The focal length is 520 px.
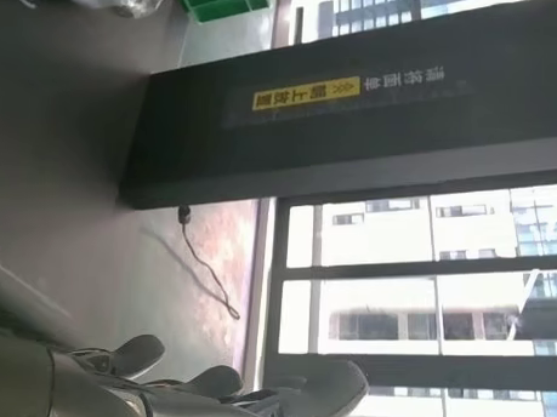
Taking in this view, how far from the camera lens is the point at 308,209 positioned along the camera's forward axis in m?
3.01

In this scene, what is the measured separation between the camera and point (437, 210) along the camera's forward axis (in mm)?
2736

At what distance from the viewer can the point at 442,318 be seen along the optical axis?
2422 mm

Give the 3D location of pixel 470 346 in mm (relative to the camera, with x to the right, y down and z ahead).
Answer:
(818, 597, 2313)

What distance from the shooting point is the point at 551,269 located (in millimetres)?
2381

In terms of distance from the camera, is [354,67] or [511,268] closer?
[354,67]

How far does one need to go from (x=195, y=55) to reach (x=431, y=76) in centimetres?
28.3

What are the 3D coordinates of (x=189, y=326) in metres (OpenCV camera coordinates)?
(-0.093, 0.124, 0.532)

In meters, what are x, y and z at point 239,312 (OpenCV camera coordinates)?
(-0.054, 0.140, 0.697)

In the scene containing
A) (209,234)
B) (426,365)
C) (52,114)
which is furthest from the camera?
(426,365)

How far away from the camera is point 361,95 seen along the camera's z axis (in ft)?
1.26

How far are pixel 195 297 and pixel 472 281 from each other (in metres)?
2.16

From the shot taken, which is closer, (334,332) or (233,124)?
(233,124)

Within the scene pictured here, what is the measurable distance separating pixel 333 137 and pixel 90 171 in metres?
0.17

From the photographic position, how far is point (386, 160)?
0.35m

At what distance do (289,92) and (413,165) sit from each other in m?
0.11

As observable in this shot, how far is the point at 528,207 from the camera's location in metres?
2.58

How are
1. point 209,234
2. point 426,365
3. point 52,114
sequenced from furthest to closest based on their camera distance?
1. point 426,365
2. point 209,234
3. point 52,114

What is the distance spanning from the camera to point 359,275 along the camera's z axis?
267.0 cm

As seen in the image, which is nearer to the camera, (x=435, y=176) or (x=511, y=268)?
(x=435, y=176)

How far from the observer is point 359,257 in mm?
2735

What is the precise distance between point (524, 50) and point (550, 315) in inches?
86.94

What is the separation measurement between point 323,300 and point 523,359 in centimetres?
90.6
